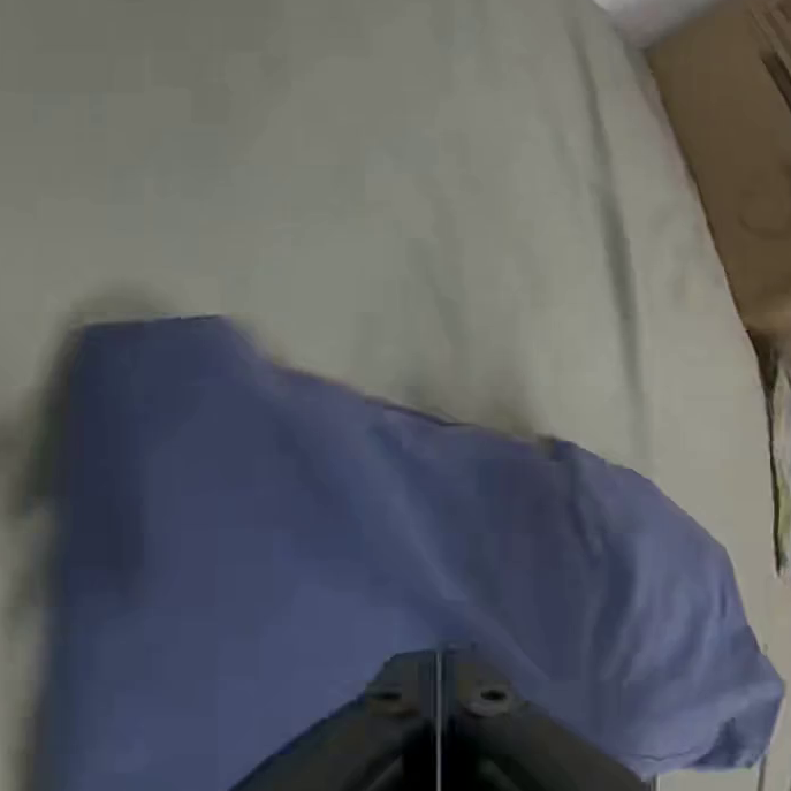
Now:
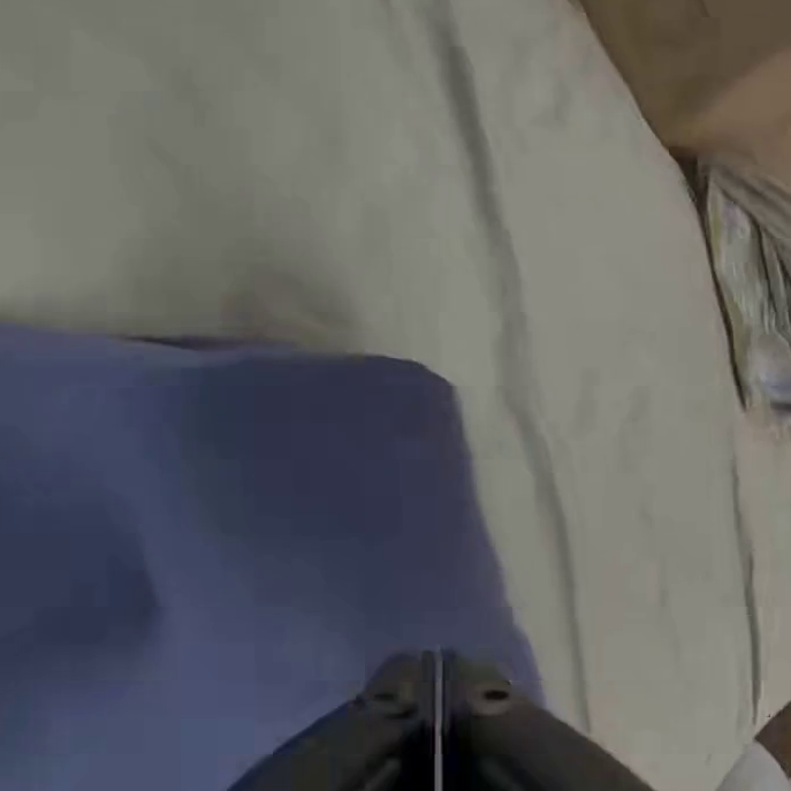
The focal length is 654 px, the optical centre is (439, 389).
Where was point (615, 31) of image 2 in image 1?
[720, 212]
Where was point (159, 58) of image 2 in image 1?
[423, 178]
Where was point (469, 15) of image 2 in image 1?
[621, 184]
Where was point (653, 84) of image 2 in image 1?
[745, 269]
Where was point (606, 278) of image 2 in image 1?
[698, 443]
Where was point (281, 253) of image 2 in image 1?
[501, 379]
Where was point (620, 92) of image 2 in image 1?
[718, 272]
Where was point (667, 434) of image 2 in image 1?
hidden
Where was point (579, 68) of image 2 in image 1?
[692, 245]
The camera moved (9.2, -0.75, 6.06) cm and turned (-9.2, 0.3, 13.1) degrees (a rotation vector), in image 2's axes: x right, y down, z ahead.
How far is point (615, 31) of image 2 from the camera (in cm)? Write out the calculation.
Same point in image 1: (720, 212)
Lens distortion: too large to triangulate
Depth ≈ 79.1 cm
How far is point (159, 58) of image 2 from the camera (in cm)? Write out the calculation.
Same point in image 1: (423, 178)
Lens distortion: too large to triangulate
Depth ≈ 27.4 cm
